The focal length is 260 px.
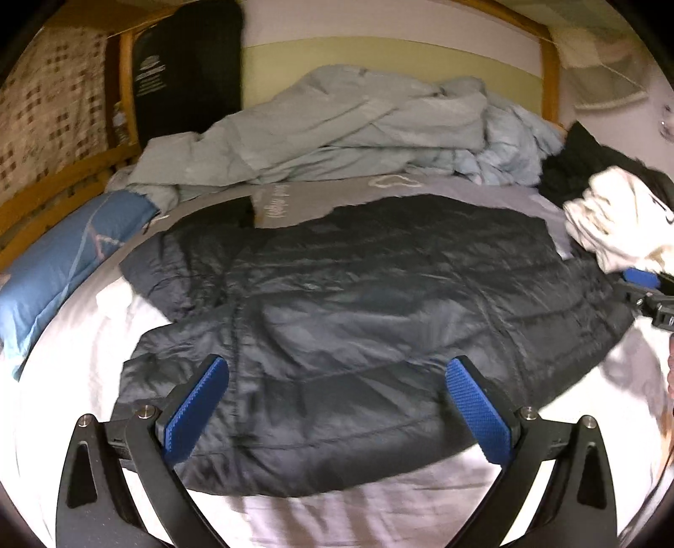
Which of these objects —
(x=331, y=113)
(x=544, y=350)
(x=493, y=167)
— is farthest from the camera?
(x=493, y=167)

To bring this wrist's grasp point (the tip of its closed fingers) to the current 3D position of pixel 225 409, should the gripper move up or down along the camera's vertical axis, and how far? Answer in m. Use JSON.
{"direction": "down", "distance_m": 0.045}

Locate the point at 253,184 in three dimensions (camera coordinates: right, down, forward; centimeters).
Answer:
(-23.7, -28.0, 68.8)

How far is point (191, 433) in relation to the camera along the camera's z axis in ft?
0.22

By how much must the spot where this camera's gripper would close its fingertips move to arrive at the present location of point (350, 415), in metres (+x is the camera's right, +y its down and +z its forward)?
(0.009, 0.041, 0.002)

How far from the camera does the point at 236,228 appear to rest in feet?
1.17

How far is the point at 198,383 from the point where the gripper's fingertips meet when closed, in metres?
0.07

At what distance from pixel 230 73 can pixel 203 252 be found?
2.961 feet

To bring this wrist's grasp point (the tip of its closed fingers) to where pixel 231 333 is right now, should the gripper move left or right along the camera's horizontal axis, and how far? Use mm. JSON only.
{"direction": "left", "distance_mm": 77}

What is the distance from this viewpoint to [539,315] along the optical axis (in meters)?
0.19

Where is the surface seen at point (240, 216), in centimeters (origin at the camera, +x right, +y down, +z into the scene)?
(-15.4, -10.5, 39.1)

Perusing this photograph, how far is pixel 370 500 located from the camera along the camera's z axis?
119 mm

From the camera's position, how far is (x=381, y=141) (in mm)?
632

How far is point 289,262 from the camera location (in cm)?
30.0

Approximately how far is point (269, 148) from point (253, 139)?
6.4 cm

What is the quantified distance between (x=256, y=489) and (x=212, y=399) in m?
0.08

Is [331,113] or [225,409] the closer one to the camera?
[225,409]

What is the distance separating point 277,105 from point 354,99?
236mm

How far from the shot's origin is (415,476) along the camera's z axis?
0.13m

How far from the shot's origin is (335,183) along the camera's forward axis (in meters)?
0.67

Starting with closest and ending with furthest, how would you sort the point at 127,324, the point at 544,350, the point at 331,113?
the point at 544,350 → the point at 127,324 → the point at 331,113

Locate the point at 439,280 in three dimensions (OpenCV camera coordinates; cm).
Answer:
(10.3, -0.1, 24.3)

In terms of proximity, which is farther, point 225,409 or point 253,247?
point 253,247

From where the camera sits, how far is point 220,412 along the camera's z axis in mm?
135

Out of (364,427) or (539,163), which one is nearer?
(364,427)

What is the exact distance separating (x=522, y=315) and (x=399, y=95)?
0.68 m

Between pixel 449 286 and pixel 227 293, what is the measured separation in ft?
0.72
